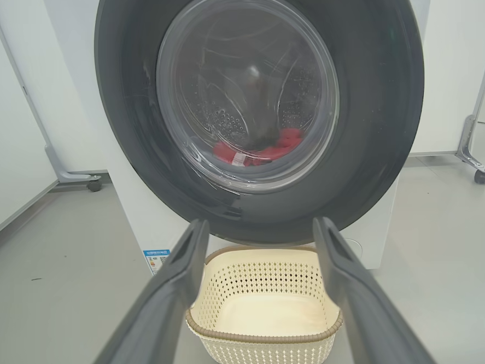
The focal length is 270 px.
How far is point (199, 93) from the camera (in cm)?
50.0
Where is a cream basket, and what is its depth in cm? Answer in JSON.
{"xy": [264, 318], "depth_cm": 59.4}
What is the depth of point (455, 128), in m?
1.066
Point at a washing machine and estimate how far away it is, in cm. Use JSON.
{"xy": [249, 86], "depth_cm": 50.0}
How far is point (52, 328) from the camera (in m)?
0.612
